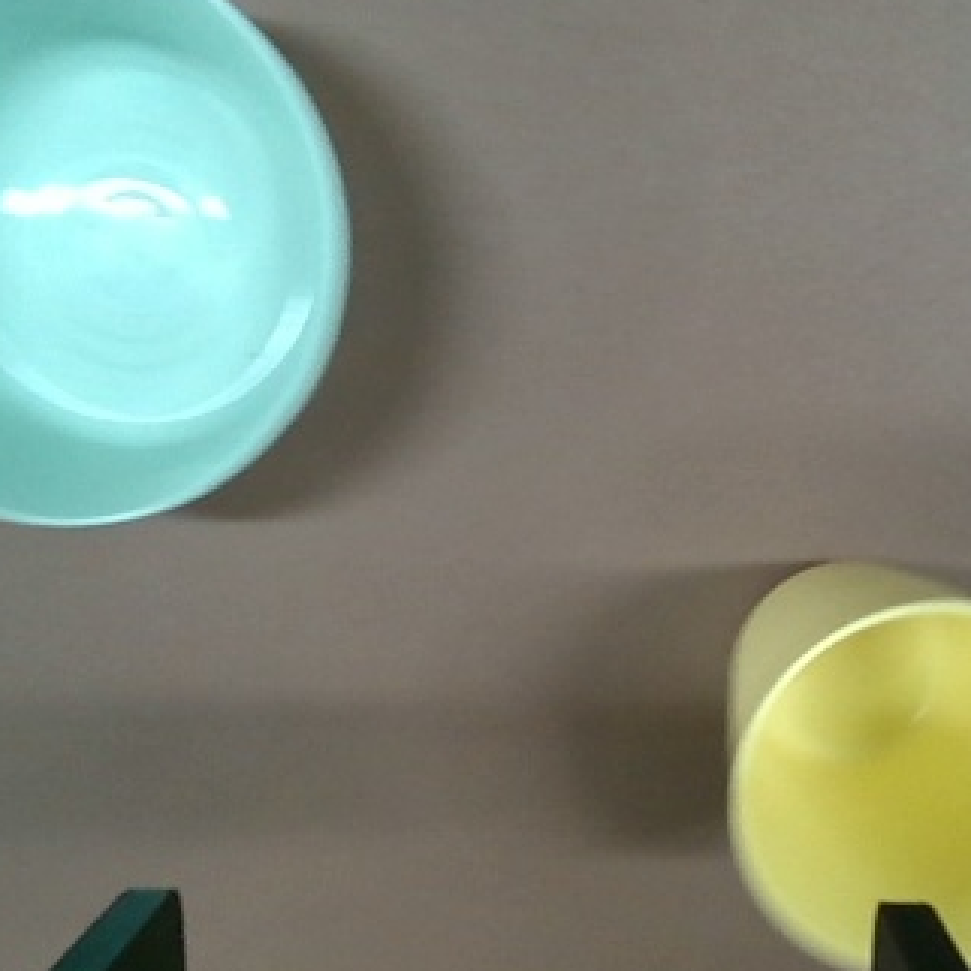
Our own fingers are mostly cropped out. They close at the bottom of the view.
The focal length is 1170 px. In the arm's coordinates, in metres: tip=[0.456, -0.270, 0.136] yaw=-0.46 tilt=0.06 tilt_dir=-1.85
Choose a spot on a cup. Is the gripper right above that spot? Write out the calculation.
Cup: at (927, 737)
Going straight down, the gripper lands at: (557, 685)
Offset right in the image ≈ 0.093 m
Offset up in the image ≈ -0.012 m
Image right, in the arm's axes = (cos(yaw), sin(yaw)) = (cos(-0.46), sin(-0.46)) = (0.896, -0.444)
Image up, in the arm's axes = (-sin(yaw), cos(yaw)) = (0.444, 0.896)
Move = offset right × image right + offset up × image up = 0.093 × (0.896, -0.444) + (-0.012) × (0.444, 0.896) = (0.078, -0.052) m
Goal = tip + move = (0.456, -0.270) + (0.078, -0.052) = (0.534, -0.322) m
Distance to move = √(0.078² + (-0.052)²) = 0.094 m
Lined up (within 0.02 m)? 0.094 ≥ 0.02, so no
